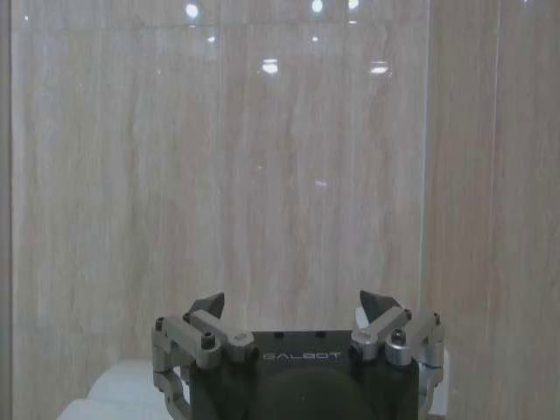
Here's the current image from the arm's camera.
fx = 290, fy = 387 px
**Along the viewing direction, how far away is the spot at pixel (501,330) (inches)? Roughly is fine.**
The camera is separated from the spot at pixel (501,330) by 14 in.

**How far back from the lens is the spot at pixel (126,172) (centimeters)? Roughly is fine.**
Measured from the camera, the spot at pixel (126,172) is 73 cm away.

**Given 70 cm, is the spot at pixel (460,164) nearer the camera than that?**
yes

